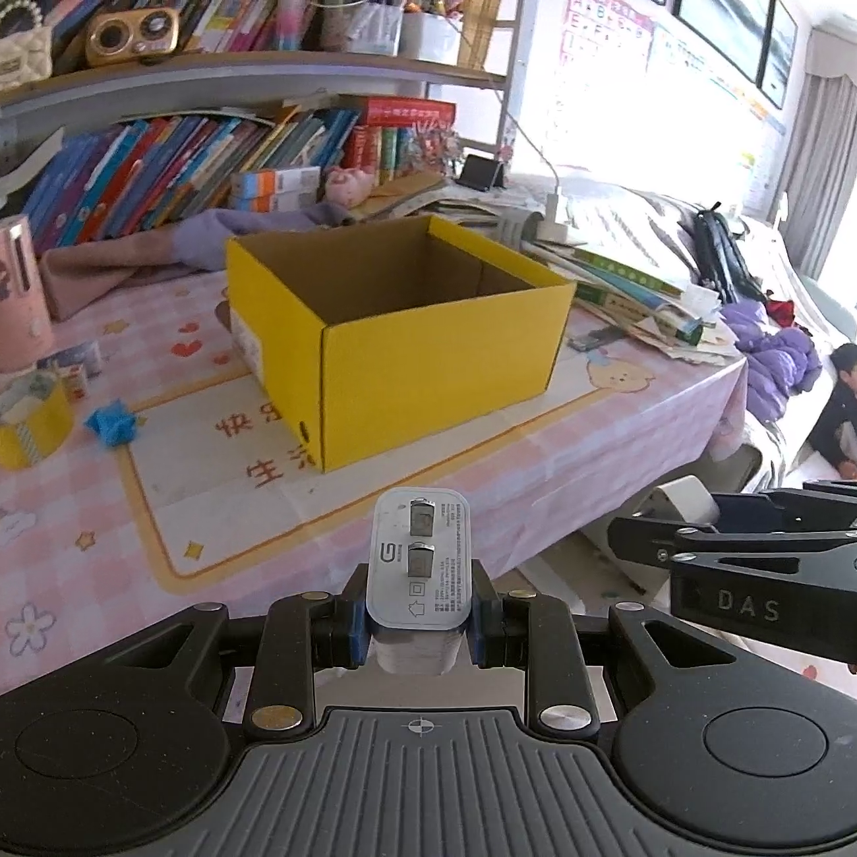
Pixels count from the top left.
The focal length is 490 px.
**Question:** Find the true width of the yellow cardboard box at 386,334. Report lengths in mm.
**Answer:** ~283 mm.

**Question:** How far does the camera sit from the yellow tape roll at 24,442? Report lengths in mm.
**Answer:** ~299 mm.

